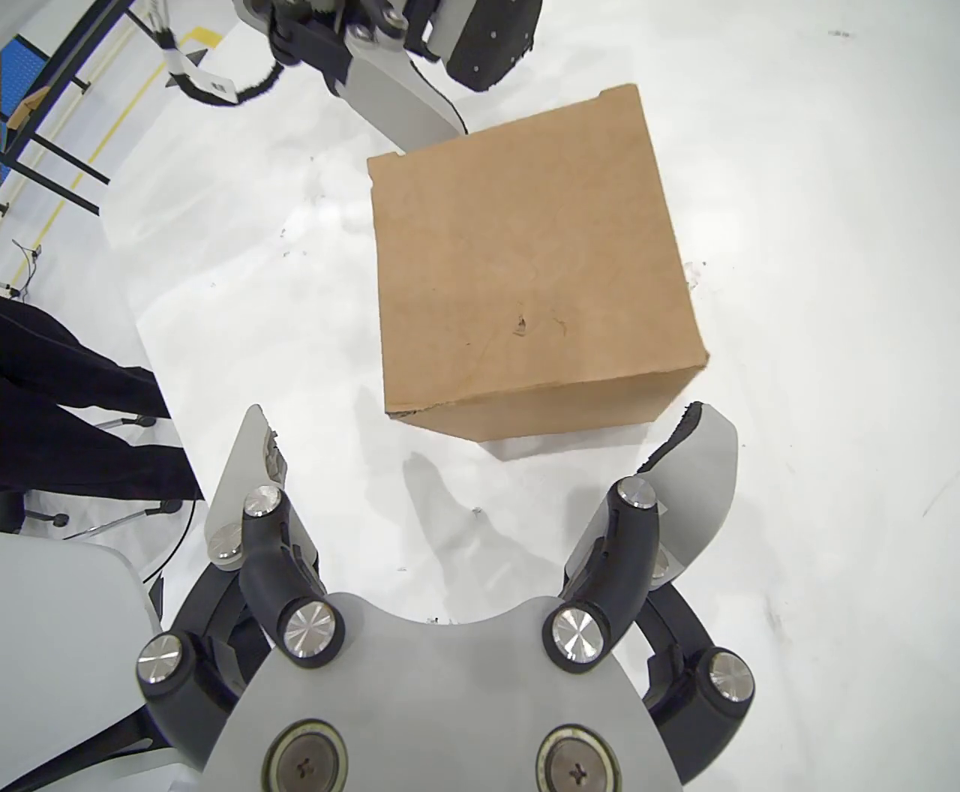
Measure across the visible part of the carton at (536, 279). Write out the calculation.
True size ≈ 7.8 cm
Edges: (380, 322), (676, 242)
Size in the image = sqrt((676 - 380)^2 + (322 - 242)^2) = 307 px
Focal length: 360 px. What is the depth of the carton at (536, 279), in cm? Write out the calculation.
Depth = focal length * true size / size in the image = 360 * 7.8 / 307 = 9.1 cm
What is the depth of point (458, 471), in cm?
17.9
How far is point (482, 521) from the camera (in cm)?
16.9
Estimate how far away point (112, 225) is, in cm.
40.1
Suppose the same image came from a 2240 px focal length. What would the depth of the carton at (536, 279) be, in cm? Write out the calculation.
Depth = focal length * true size / size in the image = 2240 * 7.8 / 307 = 56.9 cm
